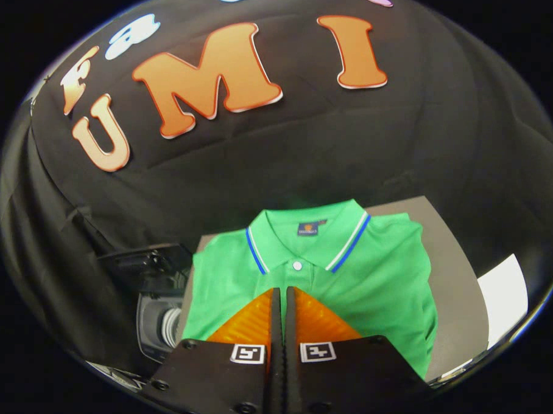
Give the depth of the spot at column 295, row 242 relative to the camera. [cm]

About 22 cm

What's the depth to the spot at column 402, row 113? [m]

About 0.46 m

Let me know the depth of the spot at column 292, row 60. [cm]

About 38 cm

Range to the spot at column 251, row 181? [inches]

About 25 in

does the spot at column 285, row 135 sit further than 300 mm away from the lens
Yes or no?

Yes

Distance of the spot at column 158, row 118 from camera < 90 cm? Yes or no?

Yes

